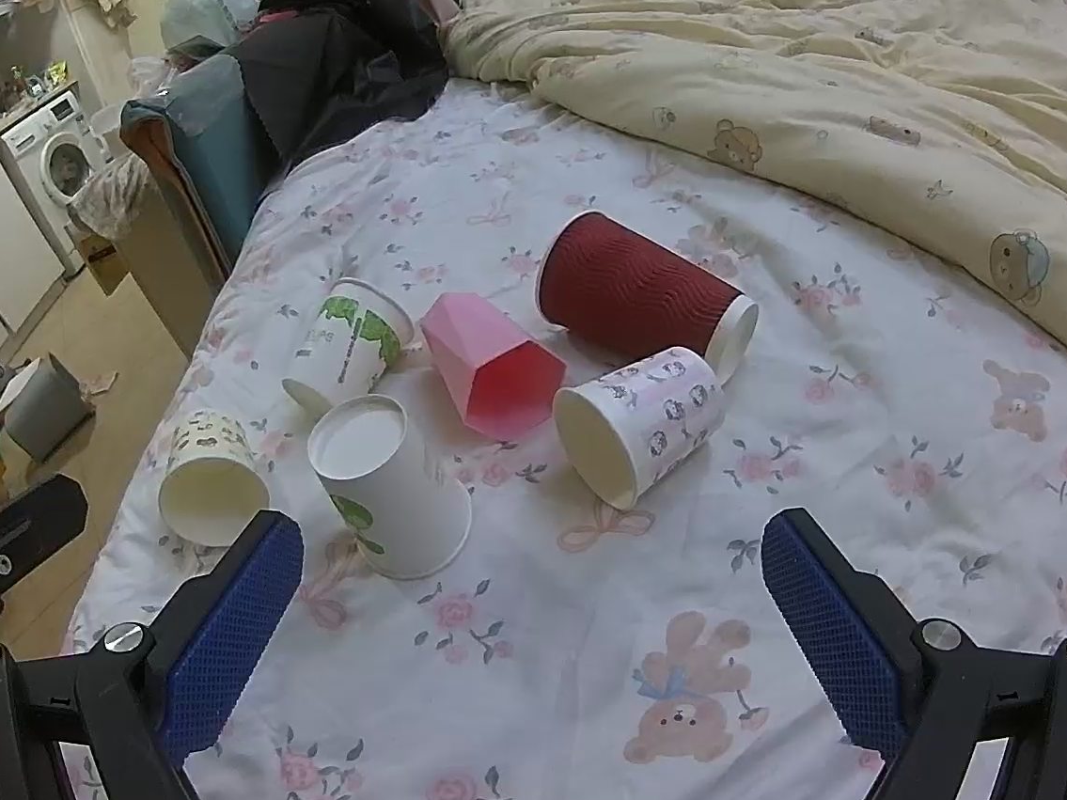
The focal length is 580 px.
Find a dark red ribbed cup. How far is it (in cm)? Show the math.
Location: (609, 285)
Opposite edges: (618, 355), (673, 252)
Span in pixels = sqrt((673 - 618)^2 + (355 - 252)^2) = 117 px
Real span ≈ 7.3 cm
Distance = focal length * real span / span in pixels = 580 * 7.3 / 117 = 36.2 cm
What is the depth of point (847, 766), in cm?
16.4
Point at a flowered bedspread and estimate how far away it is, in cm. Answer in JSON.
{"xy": [583, 735], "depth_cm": 20.7}
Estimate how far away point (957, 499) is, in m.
0.24
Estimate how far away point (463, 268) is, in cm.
48.5
